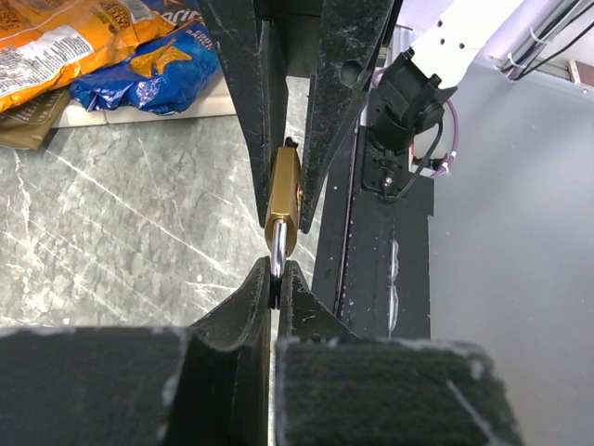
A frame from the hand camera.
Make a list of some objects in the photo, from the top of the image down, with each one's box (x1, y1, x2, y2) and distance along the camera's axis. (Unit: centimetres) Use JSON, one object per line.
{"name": "orange snack bag", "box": [0, 0, 174, 112], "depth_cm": 42.6}
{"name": "blue snack bag", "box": [70, 0, 219, 115], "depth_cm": 42.3}
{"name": "white tray", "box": [53, 73, 235, 128], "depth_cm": 50.6}
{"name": "brown snack bag", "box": [0, 88, 70, 150], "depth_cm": 42.0}

